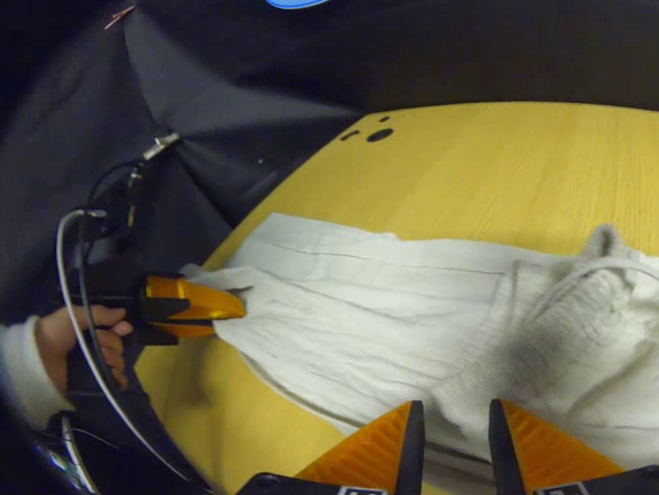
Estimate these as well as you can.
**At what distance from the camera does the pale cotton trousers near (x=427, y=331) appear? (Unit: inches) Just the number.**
8.9

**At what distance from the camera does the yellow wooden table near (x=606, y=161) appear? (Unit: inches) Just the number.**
10.0

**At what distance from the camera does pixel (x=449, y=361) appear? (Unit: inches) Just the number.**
7.8

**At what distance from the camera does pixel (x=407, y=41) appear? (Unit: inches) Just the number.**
17.0

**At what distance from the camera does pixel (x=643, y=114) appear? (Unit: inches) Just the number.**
10.7

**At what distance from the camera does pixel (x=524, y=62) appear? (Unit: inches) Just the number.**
13.9

